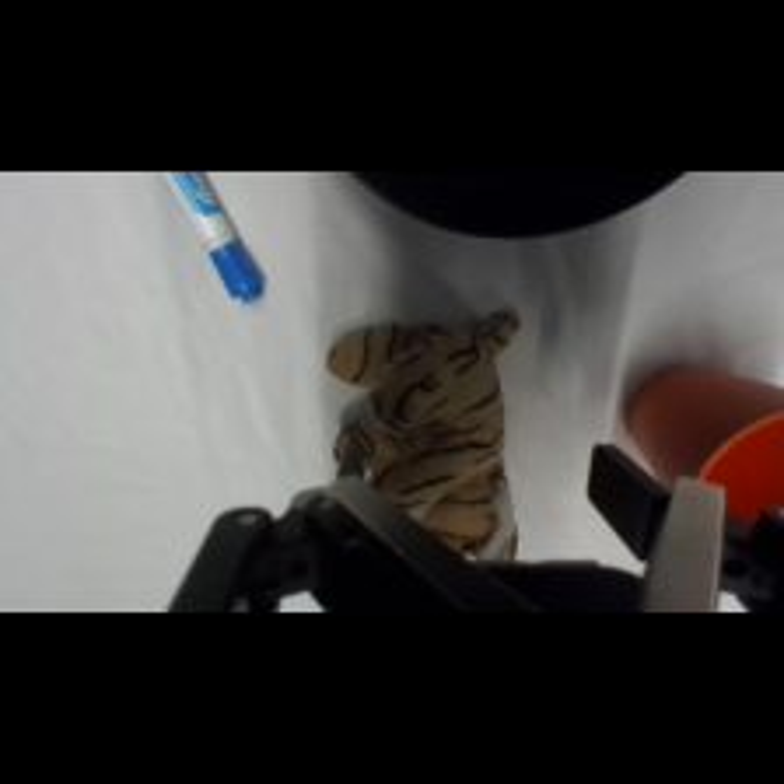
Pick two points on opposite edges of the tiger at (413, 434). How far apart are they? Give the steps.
Actual span ≈ 8.8 cm
Edges: (341, 434), (502, 434)
Span in the image = 502 − 341 = 161 px
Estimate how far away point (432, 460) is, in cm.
20.4
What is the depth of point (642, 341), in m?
0.227
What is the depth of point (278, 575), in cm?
10.1
